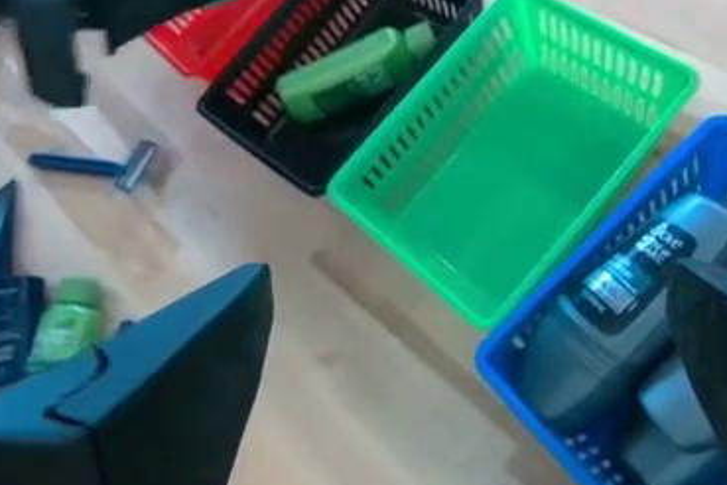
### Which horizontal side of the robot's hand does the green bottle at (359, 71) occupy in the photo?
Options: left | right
left

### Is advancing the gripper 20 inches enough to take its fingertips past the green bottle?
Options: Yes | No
Yes

